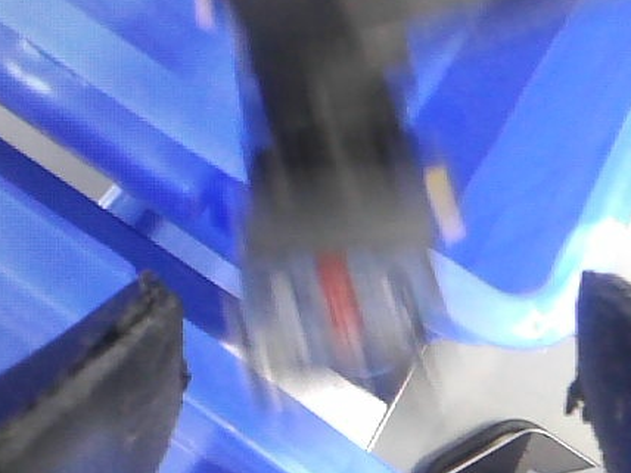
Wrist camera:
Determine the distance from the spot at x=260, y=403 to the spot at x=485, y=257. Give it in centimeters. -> 12.7
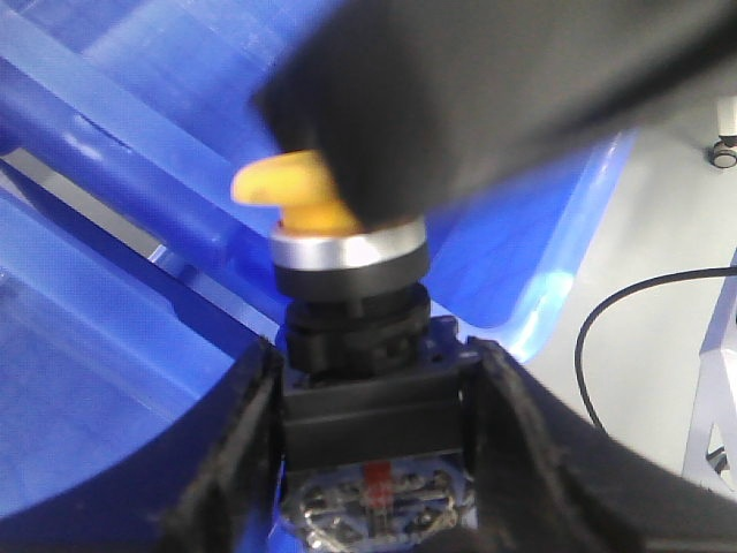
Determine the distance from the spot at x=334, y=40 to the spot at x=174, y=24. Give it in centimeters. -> 35.2
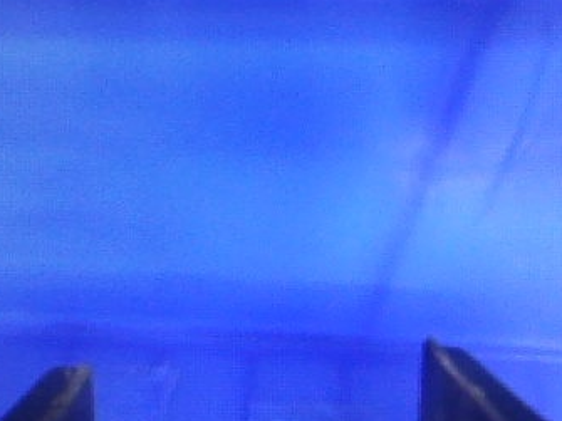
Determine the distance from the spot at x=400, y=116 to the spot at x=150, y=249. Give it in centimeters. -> 6.2
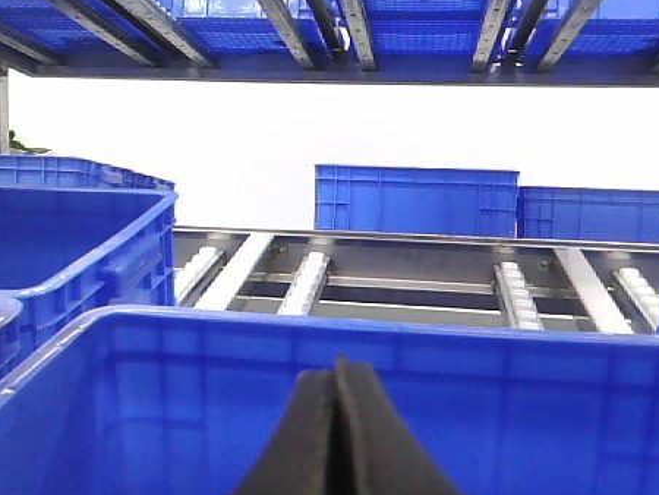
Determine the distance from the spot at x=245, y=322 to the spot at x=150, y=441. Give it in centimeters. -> 12.1
